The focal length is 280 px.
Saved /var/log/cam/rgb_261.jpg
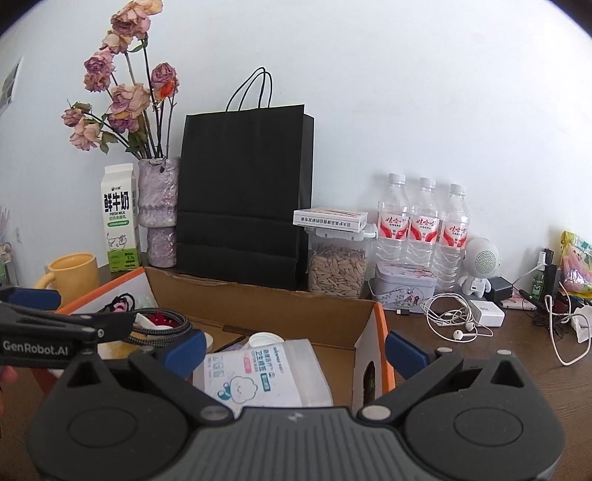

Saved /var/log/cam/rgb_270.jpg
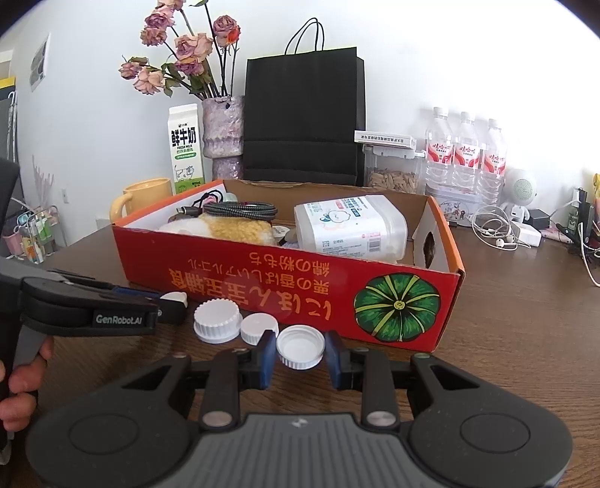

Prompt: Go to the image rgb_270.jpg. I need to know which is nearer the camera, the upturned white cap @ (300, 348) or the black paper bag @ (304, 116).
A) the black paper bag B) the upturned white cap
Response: B) the upturned white cap

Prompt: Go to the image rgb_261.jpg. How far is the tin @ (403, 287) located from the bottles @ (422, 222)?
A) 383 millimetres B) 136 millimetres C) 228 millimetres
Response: B) 136 millimetres

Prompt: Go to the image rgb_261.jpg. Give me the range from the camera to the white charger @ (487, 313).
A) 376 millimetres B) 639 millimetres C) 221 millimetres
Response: A) 376 millimetres

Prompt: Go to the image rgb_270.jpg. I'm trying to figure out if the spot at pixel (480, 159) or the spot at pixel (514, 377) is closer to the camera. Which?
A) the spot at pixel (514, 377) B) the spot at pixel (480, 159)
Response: A) the spot at pixel (514, 377)

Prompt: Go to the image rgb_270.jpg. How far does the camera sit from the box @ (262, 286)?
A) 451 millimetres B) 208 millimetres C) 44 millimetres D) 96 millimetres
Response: B) 208 millimetres

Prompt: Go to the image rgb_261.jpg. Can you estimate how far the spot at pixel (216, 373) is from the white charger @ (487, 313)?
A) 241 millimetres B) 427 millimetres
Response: B) 427 millimetres

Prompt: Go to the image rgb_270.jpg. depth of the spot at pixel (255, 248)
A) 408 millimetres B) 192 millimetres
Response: B) 192 millimetres

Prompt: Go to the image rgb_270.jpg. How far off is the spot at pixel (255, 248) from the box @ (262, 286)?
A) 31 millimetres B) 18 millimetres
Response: A) 31 millimetres

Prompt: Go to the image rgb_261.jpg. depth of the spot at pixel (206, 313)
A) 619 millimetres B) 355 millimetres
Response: B) 355 millimetres

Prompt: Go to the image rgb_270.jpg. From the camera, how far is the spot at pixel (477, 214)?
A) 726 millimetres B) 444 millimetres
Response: B) 444 millimetres

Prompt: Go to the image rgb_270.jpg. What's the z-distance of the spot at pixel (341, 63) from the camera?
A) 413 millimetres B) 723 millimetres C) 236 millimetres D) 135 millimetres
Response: A) 413 millimetres

